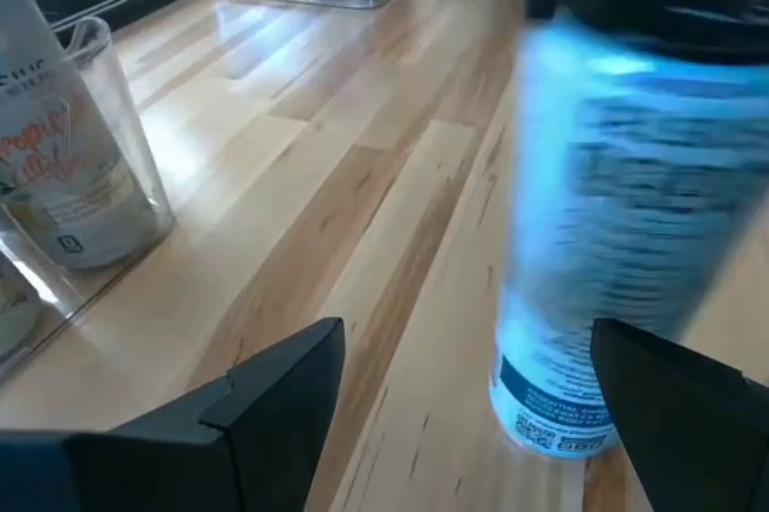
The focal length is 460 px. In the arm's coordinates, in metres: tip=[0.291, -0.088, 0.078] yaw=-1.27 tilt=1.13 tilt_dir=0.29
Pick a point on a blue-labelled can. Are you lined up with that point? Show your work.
Blue-labelled can: at (615, 270)
Spot straight below the gripper: (457, 480)
Gap right in the picture ≈ 0.029 m
Gap up in the picture ≈ 0.005 m
Picture right, in the arm's axes = (cos(yaw), sin(yaw)) = (cos(-1.27), sin(-1.27)) = (0.296, -0.955)
Picture up, in the arm's axes = (-sin(yaw), cos(yaw)) = (0.955, 0.296)
Move = gap right × picture right + gap up × picture up = 0.029 × (0.296, -0.955) + 0.005 × (0.955, 0.296) = (0.013, -0.026) m
Target = tip + move = (0.291, -0.088) + (0.013, -0.026) = (0.304, -0.114) m
Distance to move = √(0.013² + (-0.026)²) = 0.029 m
Lined up (within 0.02 m)? 0.029 ≥ 0.02, so no
